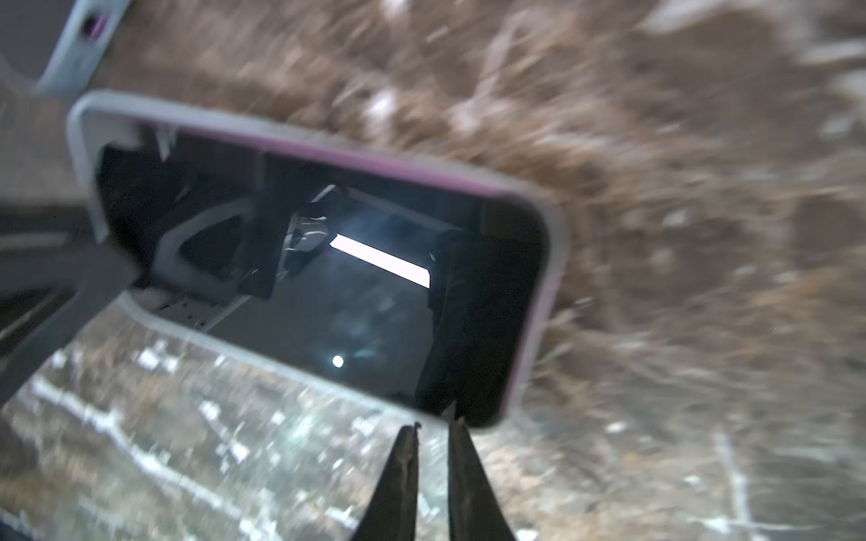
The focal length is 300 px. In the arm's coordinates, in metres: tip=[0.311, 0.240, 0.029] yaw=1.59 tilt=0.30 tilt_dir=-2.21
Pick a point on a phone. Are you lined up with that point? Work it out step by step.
Phone: at (359, 269)
Spot straight below the gripper: (439, 407)
Gap right in the image ~ -0.028 m
Gap up in the image ~ 0.046 m
Image right, in the arm's axes = (cos(yaw), sin(yaw)) = (cos(1.59), sin(1.59)) = (-0.019, 1.000)
Image up, in the arm's axes = (-sin(yaw), cos(yaw)) = (-1.000, -0.019)
Move = gap right * image right + gap up * image up = -0.028 * (-0.019, 1.000) + 0.046 * (-1.000, -0.019) = (-0.045, -0.029) m
Goal = tip + move = (0.311, 0.240) + (-0.045, -0.029) = (0.266, 0.211) m
Length of the move = sqrt((-0.045)**2 + (-0.029)**2) = 0.054 m
Lined up (within 0.02 m)? 0.054 >= 0.02, so no
